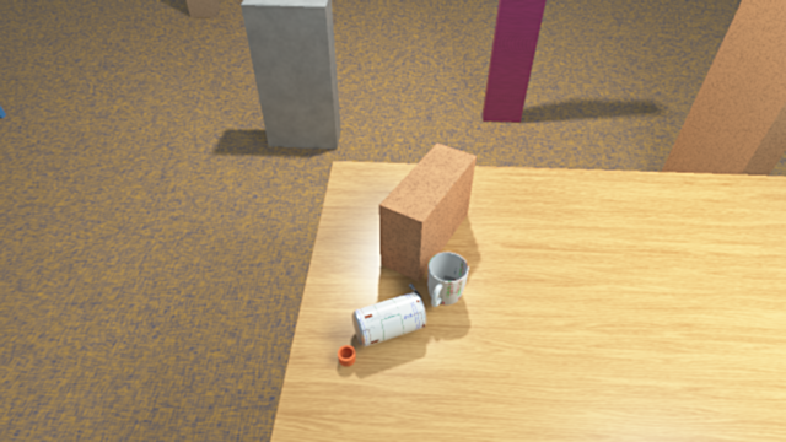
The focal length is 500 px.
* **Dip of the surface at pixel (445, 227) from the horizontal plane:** 90°
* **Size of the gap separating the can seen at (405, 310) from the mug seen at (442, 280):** 24 millimetres
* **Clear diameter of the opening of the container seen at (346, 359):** 23 millimetres
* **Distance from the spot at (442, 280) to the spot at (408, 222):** 122 millimetres
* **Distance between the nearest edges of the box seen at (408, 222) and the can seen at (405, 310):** 65 millimetres
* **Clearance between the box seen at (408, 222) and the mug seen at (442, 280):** 20 millimetres
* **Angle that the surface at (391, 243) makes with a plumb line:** 0°
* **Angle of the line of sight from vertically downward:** 47°
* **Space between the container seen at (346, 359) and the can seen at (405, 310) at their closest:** 15 millimetres
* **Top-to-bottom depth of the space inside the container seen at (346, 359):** 18 millimetres
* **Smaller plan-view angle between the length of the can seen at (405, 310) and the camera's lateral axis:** 21°
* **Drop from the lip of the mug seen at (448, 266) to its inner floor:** 73 millimetres
